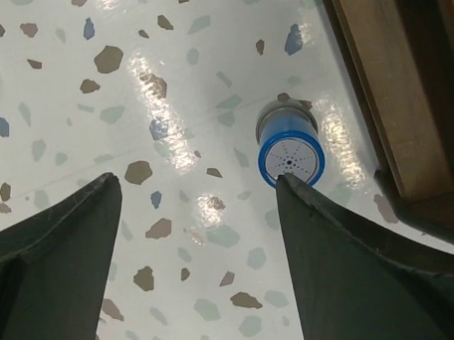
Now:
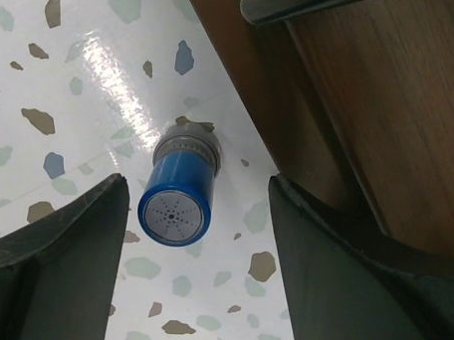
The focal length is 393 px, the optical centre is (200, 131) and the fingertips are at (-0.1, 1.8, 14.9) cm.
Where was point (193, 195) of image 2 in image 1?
[312, 144]
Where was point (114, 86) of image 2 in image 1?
[227, 60]
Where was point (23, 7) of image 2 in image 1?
out of view
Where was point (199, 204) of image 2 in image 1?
[316, 153]
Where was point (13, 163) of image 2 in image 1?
[123, 122]
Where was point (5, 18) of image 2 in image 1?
out of view
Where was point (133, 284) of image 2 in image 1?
[210, 250]
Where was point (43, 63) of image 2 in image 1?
[167, 33]
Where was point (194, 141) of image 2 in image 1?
[298, 112]
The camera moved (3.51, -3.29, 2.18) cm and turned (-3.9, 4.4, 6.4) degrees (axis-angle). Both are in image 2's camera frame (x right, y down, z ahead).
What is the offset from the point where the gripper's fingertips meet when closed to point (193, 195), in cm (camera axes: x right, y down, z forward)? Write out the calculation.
Match in image 1: (312, 144)
Lens distortion: small
With the camera's turn undone = (312, 144) rotated by (3.9, -4.4, -6.4) degrees = (279, 107)
Disparity in y = 107 - 195 = -88 px
Pixels from centre = 107 - 131 = -24 px
Depth = (focal length * move down - pixels from centre * move ahead) / disparity = (393 * (-3.29) - (-24) * 2.18) / (-88) = (-1292.97 - (-52.32)) / (-88) = -1240.65 / (-88) = 14.1 cm
Right of the camera = (x - centre x) * depth / focal length = (193 - 200) * 14.1 / 393 = -0.3 cm
Down from the camera = (y - centre y) * depth / focal length = (195 - 131) * 14.1 / 393 = 2.3 cm
Offset = (right, down, depth) - fingertips = (-0.3, 2.3, 14.1) - (-0.1, 1.8, 14.9) = (-0.2, 0.5, -0.8) cm
If I closed now, would that point be between the fingertips? yes
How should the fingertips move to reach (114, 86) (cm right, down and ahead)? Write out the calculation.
Match in image 1: (227, 60)
Lens distortion: small
With the camera's turn undone = (227, 60) rotated by (3.9, -4.4, -6.4) degrees = (187, 31)
Disparity in x = 187 - 114 = 73 px
Pixels from centre = 187 - 200 = -13 px
Depth = (focal length * move right - pixels from centre * move ahead) / disparity = (393 * 3.51 - (-13) * 2.18) / 73 = (1379.43 - (-28.34)) / 73 = 1407.77 / 73 = 19.3 cm
Right of the camera = (x - centre x) * depth / focal length = (114 - 200) * 19.3 / 393 = -4.2 cm
Down from the camera = (y - centre y) * depth / focal length = (86 - 131) * 19.3 / 393 = -2.2 cm
Offset = (right, down, depth) - fingertips = (-4.2, -2.2, 19.3) - (-0.1, 1.8, 14.9) = (-4.1, -4.0, 4.4) cm
If I closed now, would that point be between the fingertips? no
